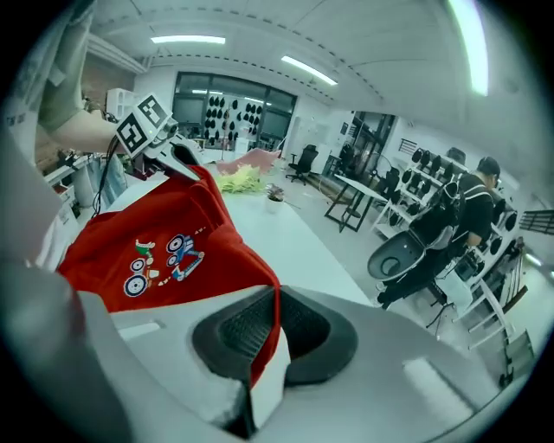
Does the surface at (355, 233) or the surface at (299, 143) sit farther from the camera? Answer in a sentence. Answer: Of the surface at (355, 233) and the surface at (299, 143), the more distant from the viewpoint is the surface at (299, 143).
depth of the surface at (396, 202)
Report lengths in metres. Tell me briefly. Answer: The depth of the surface at (396, 202) is 1.89 m.
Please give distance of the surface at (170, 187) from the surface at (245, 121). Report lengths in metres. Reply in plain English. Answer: Straight-line distance, the surface at (170, 187) to the surface at (245, 121): 3.92 m.
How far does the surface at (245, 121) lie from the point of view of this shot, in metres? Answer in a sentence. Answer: Seen from the camera, the surface at (245, 121) lies at a depth of 3.01 m.
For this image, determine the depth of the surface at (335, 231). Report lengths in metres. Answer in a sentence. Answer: Measured from the camera, the surface at (335, 231) is 1.99 m away.
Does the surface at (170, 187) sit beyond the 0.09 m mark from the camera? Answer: yes
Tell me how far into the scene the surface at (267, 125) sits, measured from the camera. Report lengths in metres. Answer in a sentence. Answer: The camera sees the surface at (267, 125) at a depth of 3.60 m.
